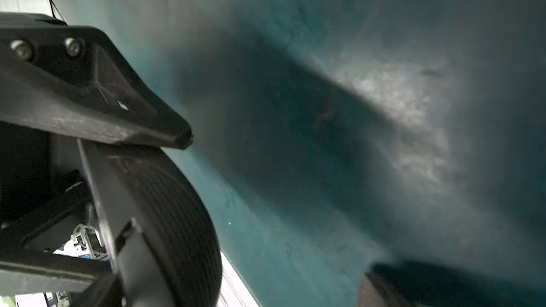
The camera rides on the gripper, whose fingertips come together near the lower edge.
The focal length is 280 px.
Before approaching the black mouse, how far must I move horizontally and vertically to be lined up? In cm, please.
left by 1.8cm and up by 2.9cm
